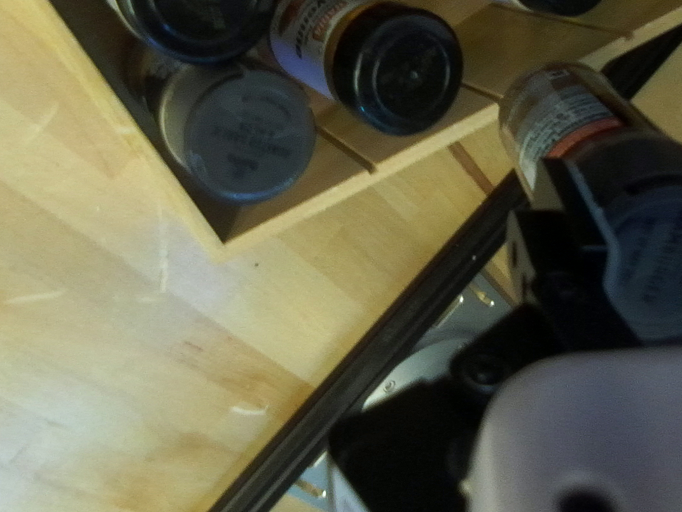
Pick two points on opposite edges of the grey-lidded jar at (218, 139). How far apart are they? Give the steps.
Real size ≈ 4.1 cm
Opposite edges: (211, 195), (229, 63)
Size in the image = sqrt((229 - 211)^2 + (195 - 63)^2) = 133 px
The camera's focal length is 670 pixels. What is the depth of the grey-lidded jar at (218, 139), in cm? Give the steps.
Distance = focal length * real size / size in the image = 670 * 4.1 / 133 = 20.7 cm
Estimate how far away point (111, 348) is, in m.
0.34
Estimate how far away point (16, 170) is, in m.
0.29
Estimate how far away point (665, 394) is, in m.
0.09
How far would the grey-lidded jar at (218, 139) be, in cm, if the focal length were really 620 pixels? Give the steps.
Distance = focal length * real size / size in the image = 620 * 4.1 / 133 = 19.1 cm
